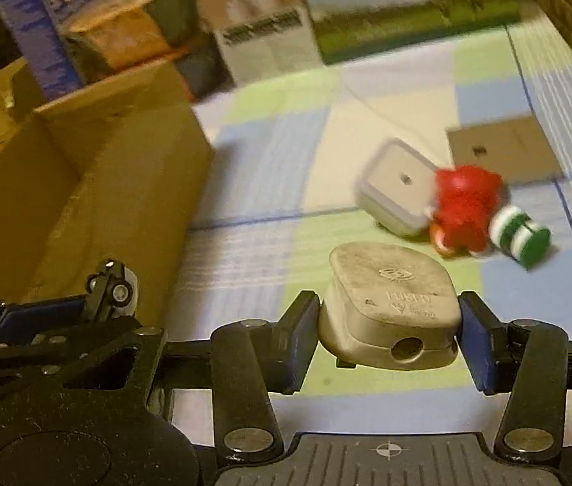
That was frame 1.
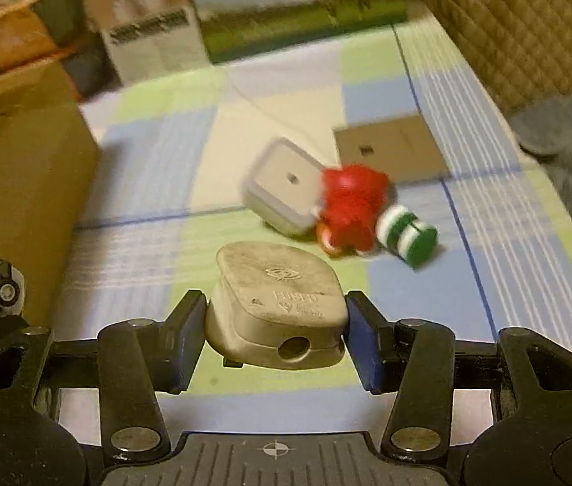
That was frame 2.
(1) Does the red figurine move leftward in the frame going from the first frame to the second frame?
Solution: yes
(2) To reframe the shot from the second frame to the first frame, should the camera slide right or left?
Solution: left
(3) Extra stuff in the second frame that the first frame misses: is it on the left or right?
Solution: right
